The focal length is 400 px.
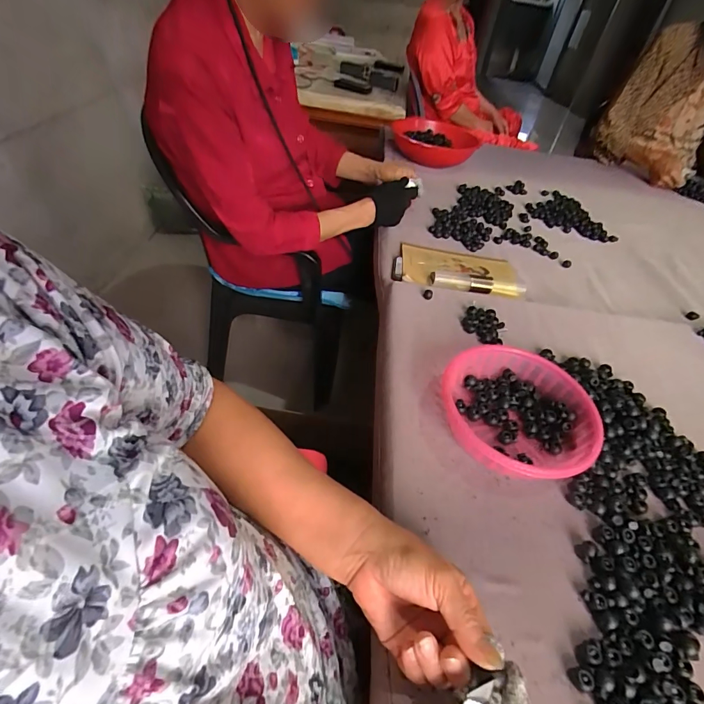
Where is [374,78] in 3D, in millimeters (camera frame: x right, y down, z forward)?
(99, -1223, 1788)

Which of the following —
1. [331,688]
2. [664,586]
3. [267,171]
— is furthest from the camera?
[267,171]

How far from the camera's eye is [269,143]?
0.678 meters

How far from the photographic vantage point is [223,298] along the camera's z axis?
0.969 m

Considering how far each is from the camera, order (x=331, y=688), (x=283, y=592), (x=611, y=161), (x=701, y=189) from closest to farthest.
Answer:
1. (x=283, y=592)
2. (x=331, y=688)
3. (x=701, y=189)
4. (x=611, y=161)

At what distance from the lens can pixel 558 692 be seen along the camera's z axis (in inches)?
12.00

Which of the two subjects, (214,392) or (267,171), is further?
(267,171)

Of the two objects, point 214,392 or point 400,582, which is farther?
point 214,392

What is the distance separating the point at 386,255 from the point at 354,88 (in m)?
1.428

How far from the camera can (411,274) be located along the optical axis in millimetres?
673

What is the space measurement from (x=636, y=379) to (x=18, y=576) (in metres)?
0.642

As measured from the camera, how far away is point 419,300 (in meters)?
0.632

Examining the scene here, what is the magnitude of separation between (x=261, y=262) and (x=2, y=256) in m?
0.638

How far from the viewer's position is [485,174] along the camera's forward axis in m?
1.085

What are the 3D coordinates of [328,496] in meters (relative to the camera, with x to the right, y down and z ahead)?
(-0.020, 0.119, 0.329)

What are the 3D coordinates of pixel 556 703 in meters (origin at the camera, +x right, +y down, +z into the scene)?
(0.153, 0.263, 0.300)

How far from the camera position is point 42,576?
145 mm

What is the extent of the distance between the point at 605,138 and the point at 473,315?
1184mm

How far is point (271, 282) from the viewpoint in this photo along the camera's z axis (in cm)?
87.6

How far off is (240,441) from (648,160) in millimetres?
1504

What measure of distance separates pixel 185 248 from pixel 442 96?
3.803 feet

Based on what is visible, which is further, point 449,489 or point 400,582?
point 449,489

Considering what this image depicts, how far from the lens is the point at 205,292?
1.259 metres
